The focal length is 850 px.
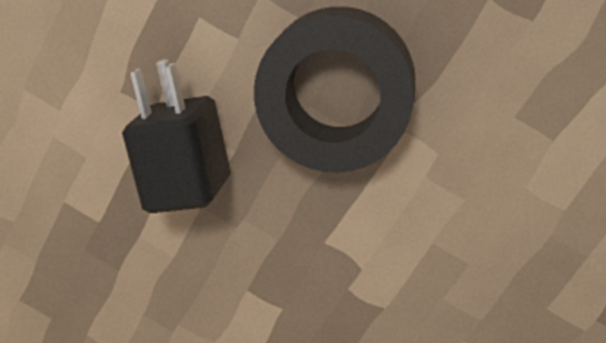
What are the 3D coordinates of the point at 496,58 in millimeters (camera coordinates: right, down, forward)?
(65, -38, 291)

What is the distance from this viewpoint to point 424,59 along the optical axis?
0.295m

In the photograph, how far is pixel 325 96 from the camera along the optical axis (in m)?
0.304

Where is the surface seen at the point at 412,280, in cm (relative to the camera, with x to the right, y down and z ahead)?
(4.2, 4.2, 32.3)

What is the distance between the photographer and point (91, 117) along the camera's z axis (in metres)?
0.321

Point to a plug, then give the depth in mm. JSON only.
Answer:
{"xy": [175, 147], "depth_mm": 283}

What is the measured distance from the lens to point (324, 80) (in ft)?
0.993

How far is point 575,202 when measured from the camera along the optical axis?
0.996ft

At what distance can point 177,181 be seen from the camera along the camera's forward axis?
287 millimetres

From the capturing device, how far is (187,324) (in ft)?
1.136

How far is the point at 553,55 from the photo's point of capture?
0.288m
